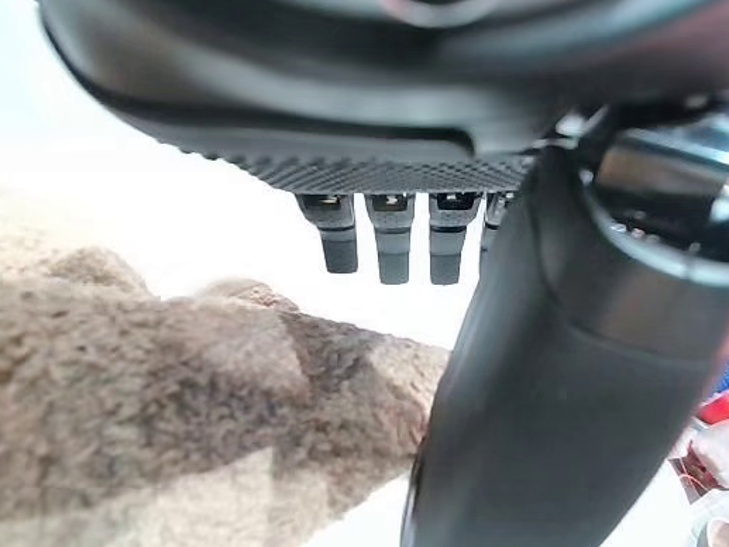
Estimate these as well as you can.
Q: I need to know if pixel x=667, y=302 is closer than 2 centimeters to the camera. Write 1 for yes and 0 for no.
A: 0
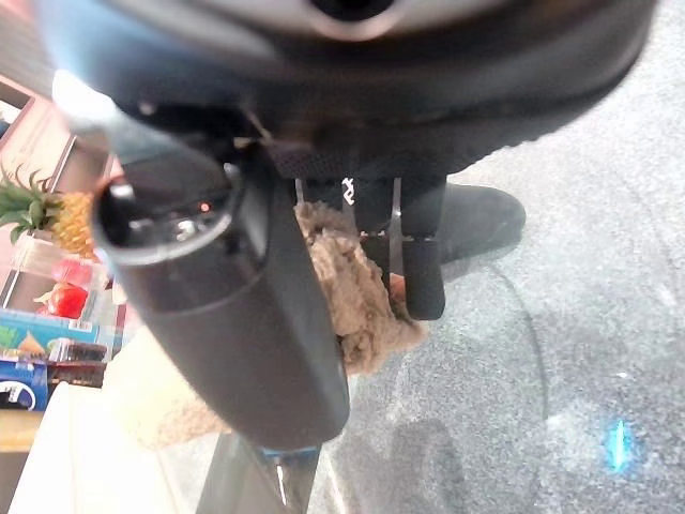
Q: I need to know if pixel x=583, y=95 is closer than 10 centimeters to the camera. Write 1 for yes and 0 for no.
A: 1
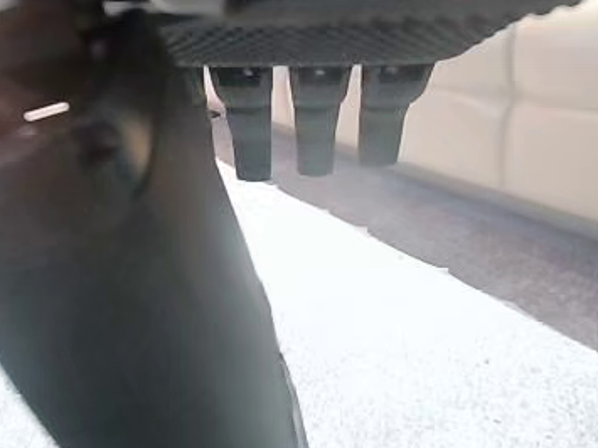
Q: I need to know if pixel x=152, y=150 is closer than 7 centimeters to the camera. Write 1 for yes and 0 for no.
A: 1
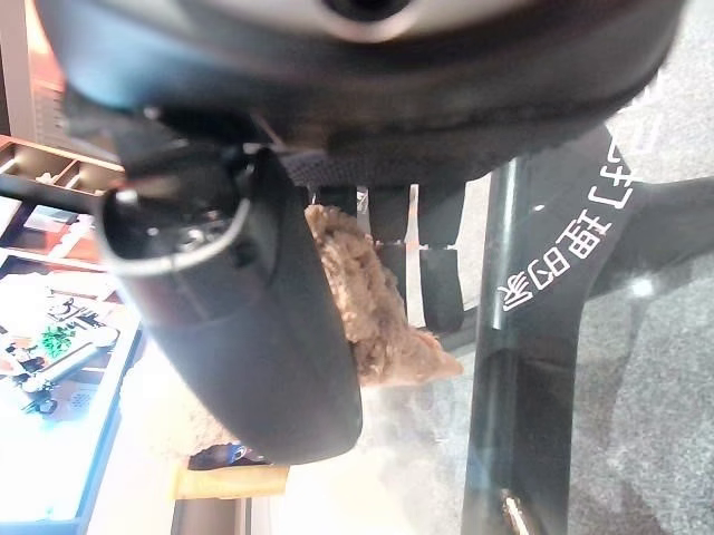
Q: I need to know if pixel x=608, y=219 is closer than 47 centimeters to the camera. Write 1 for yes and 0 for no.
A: 1
